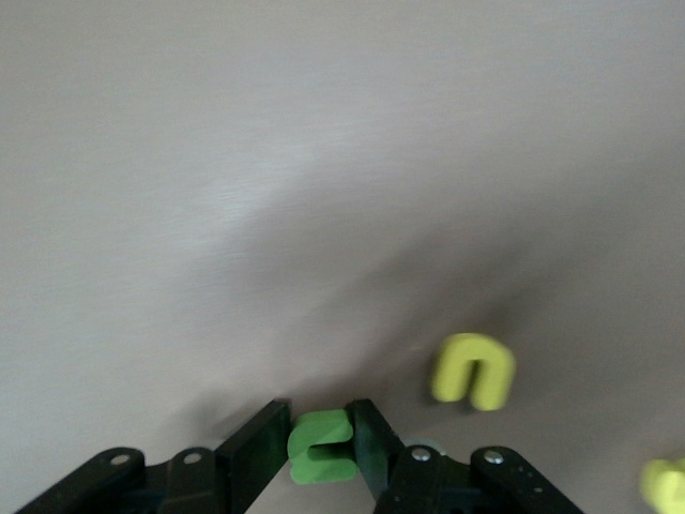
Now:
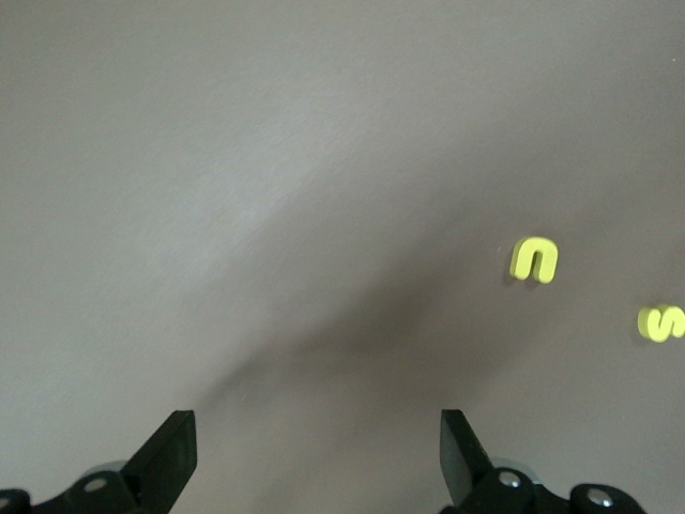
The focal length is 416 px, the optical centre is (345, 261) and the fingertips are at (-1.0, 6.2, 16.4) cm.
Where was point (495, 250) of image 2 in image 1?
[410, 350]
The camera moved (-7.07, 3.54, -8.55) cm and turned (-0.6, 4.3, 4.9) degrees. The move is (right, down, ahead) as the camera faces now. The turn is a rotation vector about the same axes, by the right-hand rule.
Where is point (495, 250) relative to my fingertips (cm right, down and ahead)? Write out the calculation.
In image 1: (410, 350)
Lens distortion: small
With the camera's turn undone = (410, 350) rotated by (0.6, -4.3, -4.9) degrees = (385, 340)
Shift in x = 385 - 495 = -110 px
Pixels from centre = 385 - 345 = 40 px
Depth = (focal length * move right - pixels from centre * move ahead) / shift = (416 * (-7.07) - 40 * (-8.55)) / (-110) = (-2941.12 - (-342)) / (-110) = -2599.12 / (-110) = 23.6 cm
Right of the camera = (x - centre x) * depth / focal length = (495 - 345) * 23.6 / 416 = 8.5 cm
Down from the camera = (y - centre y) * depth / focal length = (250 - 261) * 23.6 / 416 = -0.6 cm
Offset = (right, down, depth) - fingertips = (8.5, -0.6, 23.6) - (-1.0, 6.2, 16.4) = (9.5, -6.8, 7.2) cm
Would closing now pinch that exact spot? no
